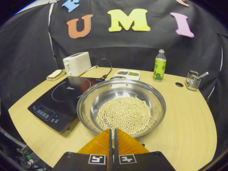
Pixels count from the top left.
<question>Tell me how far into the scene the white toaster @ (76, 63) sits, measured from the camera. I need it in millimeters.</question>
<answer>Roughly 589 mm.</answer>
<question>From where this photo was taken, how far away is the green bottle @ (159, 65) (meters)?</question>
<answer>Roughly 0.46 m.</answer>
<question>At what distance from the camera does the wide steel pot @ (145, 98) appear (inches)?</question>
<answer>Roughly 13 in.</answer>
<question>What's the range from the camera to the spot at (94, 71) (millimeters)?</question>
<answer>Roughly 733 mm.</answer>
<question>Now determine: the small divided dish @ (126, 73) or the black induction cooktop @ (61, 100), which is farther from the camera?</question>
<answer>The small divided dish.</answer>
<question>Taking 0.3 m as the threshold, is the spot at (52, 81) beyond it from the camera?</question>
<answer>Yes.</answer>
